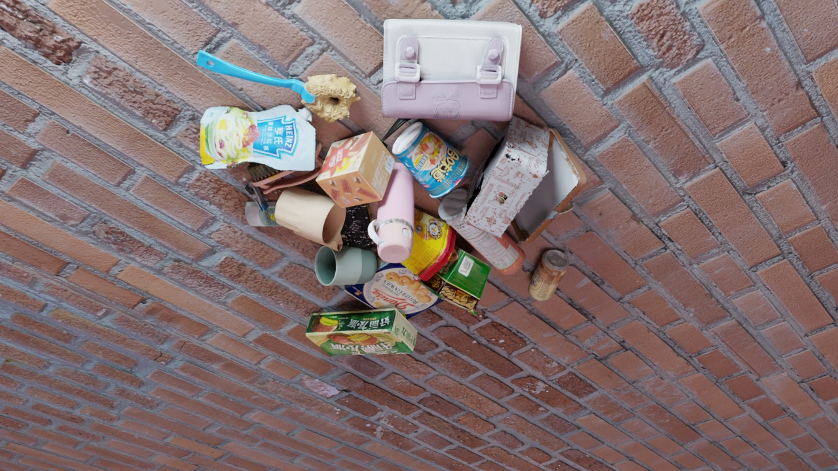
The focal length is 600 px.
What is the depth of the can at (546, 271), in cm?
129.8
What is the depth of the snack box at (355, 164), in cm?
104.0
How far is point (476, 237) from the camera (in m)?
1.155
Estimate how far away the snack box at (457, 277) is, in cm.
122.8
